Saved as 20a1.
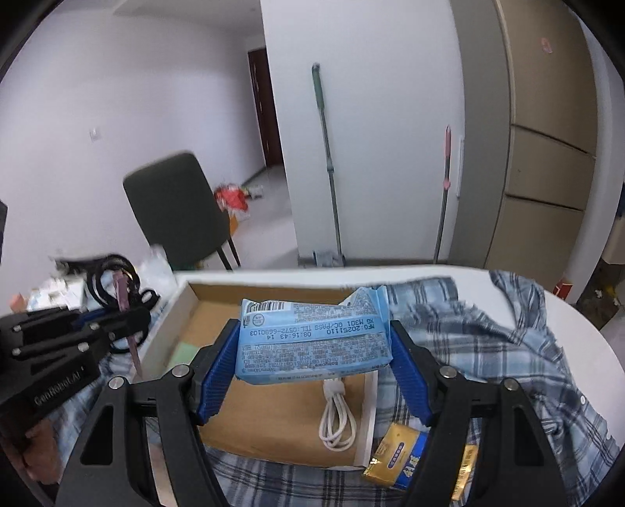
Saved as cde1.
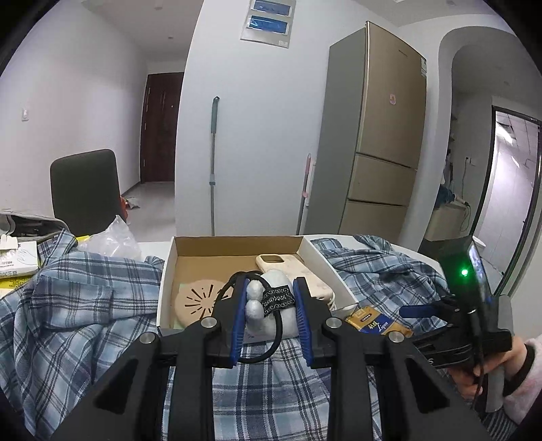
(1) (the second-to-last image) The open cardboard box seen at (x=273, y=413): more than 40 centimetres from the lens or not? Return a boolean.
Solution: False
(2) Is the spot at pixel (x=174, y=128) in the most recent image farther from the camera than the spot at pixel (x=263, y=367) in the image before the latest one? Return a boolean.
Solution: True
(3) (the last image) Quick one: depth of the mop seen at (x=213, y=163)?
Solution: ~122.9 centimetres.
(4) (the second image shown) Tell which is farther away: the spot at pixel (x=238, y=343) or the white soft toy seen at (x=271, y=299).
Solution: The white soft toy seen at (x=271, y=299).
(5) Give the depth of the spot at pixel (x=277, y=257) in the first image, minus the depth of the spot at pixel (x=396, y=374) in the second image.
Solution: 169.8 centimetres.
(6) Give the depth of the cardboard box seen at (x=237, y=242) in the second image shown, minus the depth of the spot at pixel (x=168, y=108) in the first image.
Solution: -126.0 centimetres.
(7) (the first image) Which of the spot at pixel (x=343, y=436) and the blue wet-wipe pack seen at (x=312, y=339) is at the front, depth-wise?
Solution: The blue wet-wipe pack seen at (x=312, y=339).
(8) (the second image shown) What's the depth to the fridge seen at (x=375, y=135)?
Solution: ~89.7 centimetres.
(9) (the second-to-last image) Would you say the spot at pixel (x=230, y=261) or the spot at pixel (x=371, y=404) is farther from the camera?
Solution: The spot at pixel (x=230, y=261).
